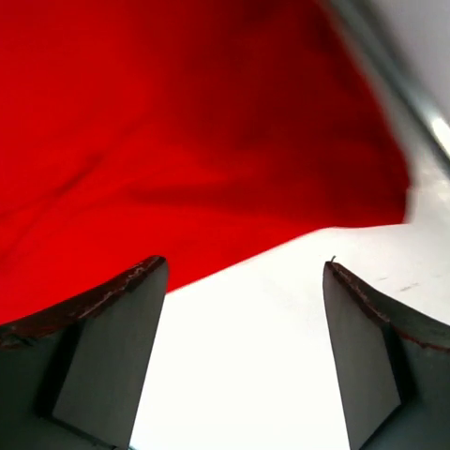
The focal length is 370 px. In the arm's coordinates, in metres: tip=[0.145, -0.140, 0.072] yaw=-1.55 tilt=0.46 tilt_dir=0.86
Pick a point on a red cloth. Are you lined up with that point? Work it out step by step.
Red cloth: at (145, 122)
Where the gripper would land: (289, 196)
Error right in the picture: about -0.084 m
Error up in the picture: about 0.033 m
Picture right, in the arm's axes = (cos(yaw), sin(yaw)) = (cos(-1.55), sin(-1.55)) = (0.021, -1.000)
Picture up, in the arm's axes = (-sin(yaw), cos(yaw)) = (1.000, 0.021)
Move = error right * picture right + error up * picture up = -0.084 * (0.021, -1.000) + 0.033 * (1.000, 0.021) = (0.031, 0.085) m
Target = tip + move = (0.145, -0.140) + (0.031, 0.085) = (0.176, -0.055) m
Length of the move = sqrt(0.031^2 + 0.085^2) = 0.090 m
Lined up (within 0.02 m)? 0.090 >= 0.02, so no
